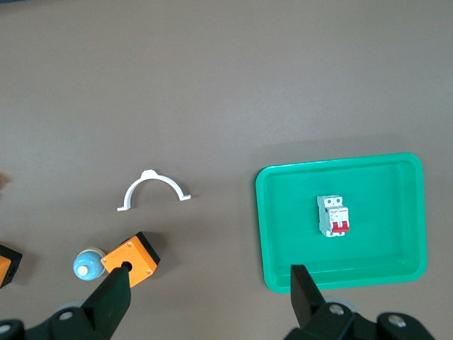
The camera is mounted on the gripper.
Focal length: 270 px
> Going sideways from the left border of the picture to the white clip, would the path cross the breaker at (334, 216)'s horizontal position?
no
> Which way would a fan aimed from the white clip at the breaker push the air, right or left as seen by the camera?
right
